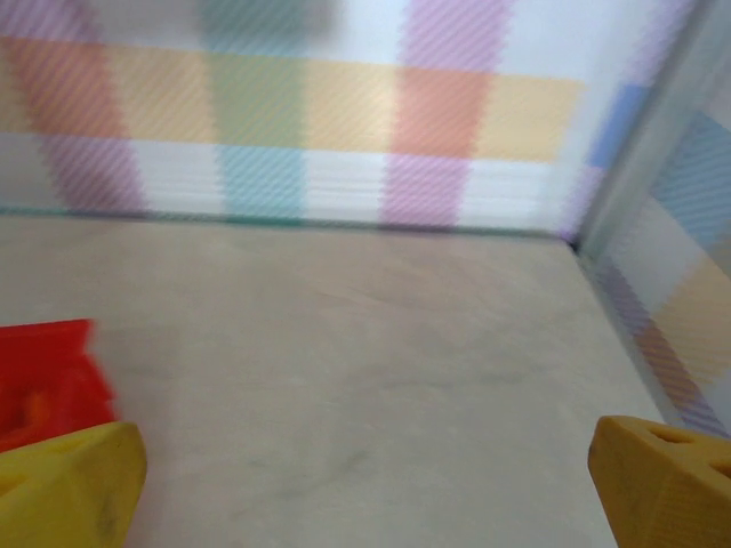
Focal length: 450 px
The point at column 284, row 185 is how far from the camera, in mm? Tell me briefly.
The distance from the camera to the point at column 284, row 185 is 489 mm.
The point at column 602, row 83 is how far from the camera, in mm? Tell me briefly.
The distance from the camera to the point at column 602, row 83 is 433 mm.
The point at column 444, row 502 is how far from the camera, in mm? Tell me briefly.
The distance from the camera to the point at column 444, row 502 is 293 mm.
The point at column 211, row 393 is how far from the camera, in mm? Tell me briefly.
The distance from the camera to the point at column 211, row 393 is 336 mm.
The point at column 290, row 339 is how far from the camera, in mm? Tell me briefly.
The distance from the camera to the point at column 290, row 339 is 380 mm.
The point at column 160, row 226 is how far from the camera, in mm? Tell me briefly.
The distance from the camera to the point at column 160, row 226 is 472 mm.
